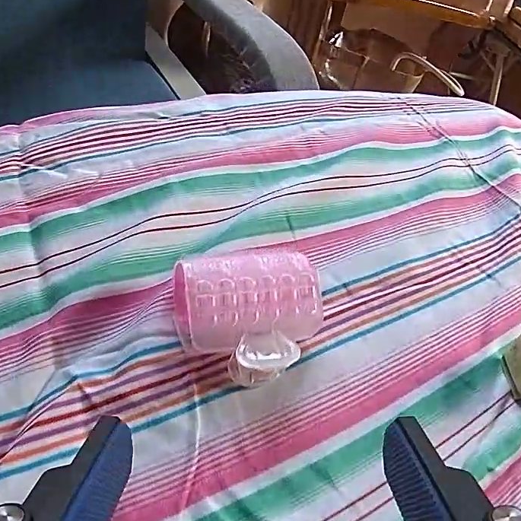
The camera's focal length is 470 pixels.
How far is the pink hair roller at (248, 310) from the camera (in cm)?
21.3
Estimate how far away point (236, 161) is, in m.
0.296
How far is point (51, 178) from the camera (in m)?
0.257
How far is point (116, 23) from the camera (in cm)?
68.0
